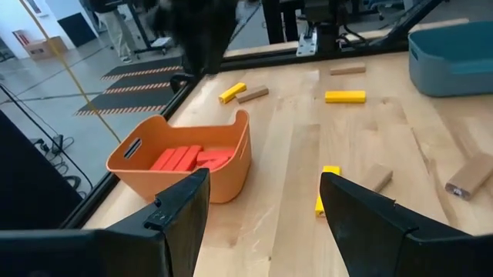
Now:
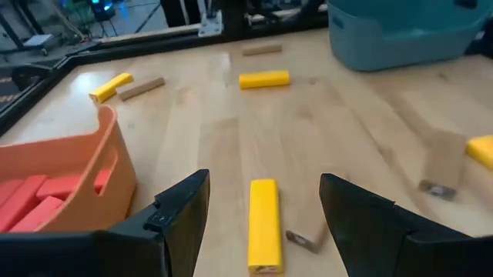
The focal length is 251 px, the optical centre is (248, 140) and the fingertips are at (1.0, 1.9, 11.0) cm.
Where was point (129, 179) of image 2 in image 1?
[248, 157]
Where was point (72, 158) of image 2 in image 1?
[215, 138]
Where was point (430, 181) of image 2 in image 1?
[453, 185]
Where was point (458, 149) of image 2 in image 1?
[488, 167]
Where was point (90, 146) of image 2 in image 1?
[227, 133]
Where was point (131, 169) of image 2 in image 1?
[250, 151]
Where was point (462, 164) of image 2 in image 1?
[486, 177]
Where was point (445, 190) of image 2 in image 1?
[463, 192]
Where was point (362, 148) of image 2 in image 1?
[410, 156]
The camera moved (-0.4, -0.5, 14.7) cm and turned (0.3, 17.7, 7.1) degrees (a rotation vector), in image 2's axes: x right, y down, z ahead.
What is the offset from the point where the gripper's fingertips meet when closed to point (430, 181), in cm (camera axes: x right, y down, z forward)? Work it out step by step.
Match in image 1: (453, 185)
Lens distortion: small
With the camera's turn undone = (453, 185) rotated by (-0.3, -17.7, -7.1) degrees = (350, 162)
Disparity in x = 350 - 430 = -80 px
Pixels from centre = 350 - 248 = 102 px
Depth = (focal length · move right - pixels from centre · move ahead) / disparity = (251 · (-0.4) - 102 · 14.7) / (-80) = (-100.4 - 1499.4) / (-80) = -1599.8 / (-80) = 20.0 cm
Right of the camera ≈ 14.7 cm
Down from the camera ≈ 3.3 cm
From the fingertips = (right, down, depth) - fingertips = (14.7, 3.3, 20.0) - (1.0, 1.9, 11.0) = (13.7, 1.4, 9.0) cm
Is that point where the fingertips would close? no
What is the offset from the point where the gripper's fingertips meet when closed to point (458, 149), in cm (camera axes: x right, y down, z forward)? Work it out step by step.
Match in image 1: (488, 167)
Lens distortion: small
With the camera's turn undone = (488, 167) rotated by (-0.3, -17.7, -7.1) degrees = (372, 143)
Disparity in x = 372 - 458 = -86 px
Pixels from centre = 372 - 248 = 124 px
Depth = (focal length · move right - pixels from centre · move ahead) / disparity = (251 · (-0.4) - 124 · 14.7) / (-86) = (-100.4 - 1822.8) / (-86) = -1923.2 / (-86) = 22.4 cm
Right of the camera ≈ 19.1 cm
Down from the camera ≈ 0.8 cm
From the fingertips = (right, down, depth) - fingertips = (19.1, 0.8, 22.4) - (1.0, 1.9, 11.0) = (18.1, -1.1, 11.4) cm
Is that point where the fingertips would close? no
